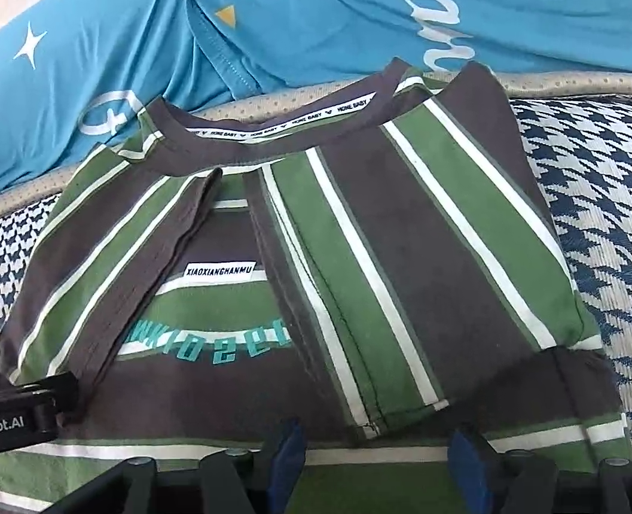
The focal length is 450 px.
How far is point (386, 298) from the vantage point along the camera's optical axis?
0.187 m

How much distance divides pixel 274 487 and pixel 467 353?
0.102 metres

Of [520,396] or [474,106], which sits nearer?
[520,396]

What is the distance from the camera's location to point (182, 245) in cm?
23.8

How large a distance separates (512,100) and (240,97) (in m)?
0.200

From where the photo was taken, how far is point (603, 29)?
25.2 centimetres

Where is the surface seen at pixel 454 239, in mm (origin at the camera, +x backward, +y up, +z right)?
(-195, 9, 62)

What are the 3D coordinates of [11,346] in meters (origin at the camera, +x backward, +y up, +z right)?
(-0.235, -0.047, -0.200)

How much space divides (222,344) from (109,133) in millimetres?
270

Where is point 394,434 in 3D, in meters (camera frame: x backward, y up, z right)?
(-0.152, -0.064, 0.028)

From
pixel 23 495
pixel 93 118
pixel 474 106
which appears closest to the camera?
pixel 23 495

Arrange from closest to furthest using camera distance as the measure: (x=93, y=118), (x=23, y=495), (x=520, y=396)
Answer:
(x=520, y=396) → (x=23, y=495) → (x=93, y=118)

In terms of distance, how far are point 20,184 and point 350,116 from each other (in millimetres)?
356

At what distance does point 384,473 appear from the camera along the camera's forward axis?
0.144 meters

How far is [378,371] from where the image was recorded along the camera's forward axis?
0.551 feet

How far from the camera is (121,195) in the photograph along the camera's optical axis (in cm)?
29.4

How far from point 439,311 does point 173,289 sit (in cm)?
13.3

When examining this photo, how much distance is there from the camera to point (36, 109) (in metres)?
0.363

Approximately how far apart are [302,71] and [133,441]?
10.61 inches

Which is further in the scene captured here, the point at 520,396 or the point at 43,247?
the point at 43,247

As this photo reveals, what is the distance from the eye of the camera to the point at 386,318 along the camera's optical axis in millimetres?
181

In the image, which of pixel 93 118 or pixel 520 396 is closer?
pixel 520 396

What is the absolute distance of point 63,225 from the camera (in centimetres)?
27.6
